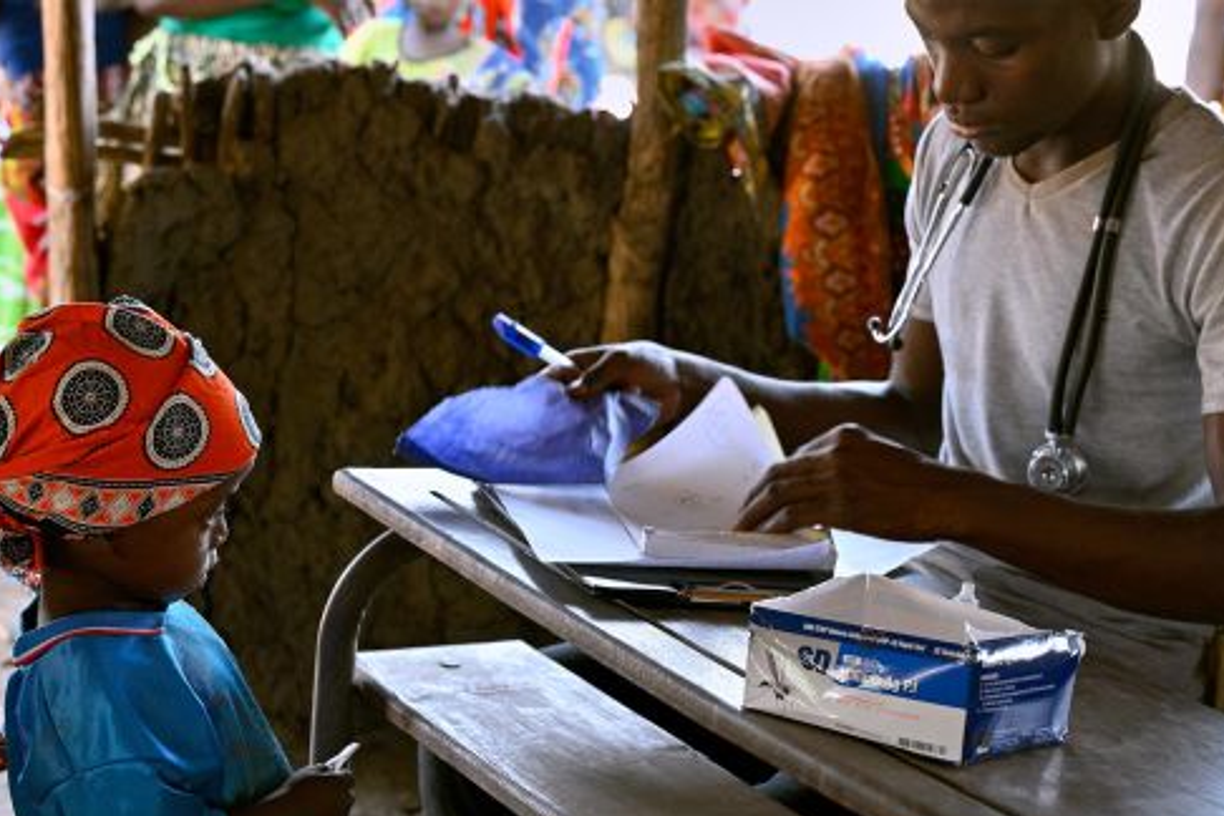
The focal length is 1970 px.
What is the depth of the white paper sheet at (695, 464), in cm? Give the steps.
Endpoints: (630, 524), (763, 412)
True size ≈ 18.0 cm
Size in the image = √((763 - 630)² + (524 - 412)²) = 174 px
Depth = focal length × true size / size in the image = 1970 × 18.0 / 174 = 203.8 cm
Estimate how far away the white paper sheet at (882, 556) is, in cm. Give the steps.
Endpoints: (835, 551), (933, 546)
True size ≈ 10.3 cm
Size in the image = √((933 - 835)² + (551 - 546)²) = 98 px
Depth = focal length × true size / size in the image = 1970 × 10.3 / 98 = 207.1 cm
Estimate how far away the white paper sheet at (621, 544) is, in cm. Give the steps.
Endpoints: (514, 529), (828, 537)
True size ≈ 31.3 cm
Size in the image = √((828 - 514)² + (537 - 529)²) = 314 px
Depth = focal length × true size / size in the image = 1970 × 31.3 / 314 = 196.4 cm
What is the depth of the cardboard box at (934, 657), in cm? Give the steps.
Endpoints: (749, 625), (1073, 696)
True size ≈ 25.4 cm
Size in the image = √((1073 - 749)² + (696 - 625)²) = 332 px
Depth = focal length × true size / size in the image = 1970 × 25.4 / 332 = 150.7 cm
